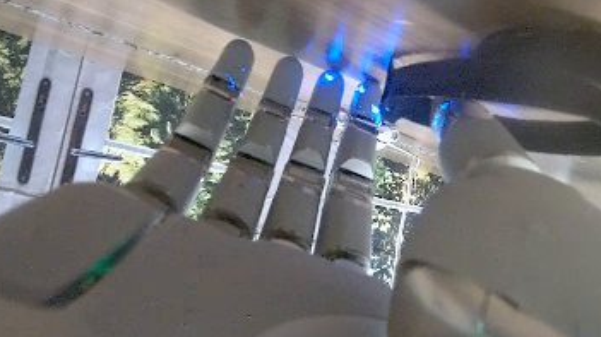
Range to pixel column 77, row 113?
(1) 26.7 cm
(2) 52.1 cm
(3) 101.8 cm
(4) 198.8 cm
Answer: (2) 52.1 cm
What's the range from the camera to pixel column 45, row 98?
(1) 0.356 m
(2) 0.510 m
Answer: (2) 0.510 m
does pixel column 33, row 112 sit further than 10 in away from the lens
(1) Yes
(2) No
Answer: (1) Yes
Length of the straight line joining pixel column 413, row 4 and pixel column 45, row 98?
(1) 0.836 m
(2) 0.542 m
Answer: (2) 0.542 m
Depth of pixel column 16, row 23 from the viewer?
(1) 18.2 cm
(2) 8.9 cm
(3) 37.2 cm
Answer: (3) 37.2 cm
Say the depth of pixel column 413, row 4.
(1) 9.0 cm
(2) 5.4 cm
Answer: (1) 9.0 cm
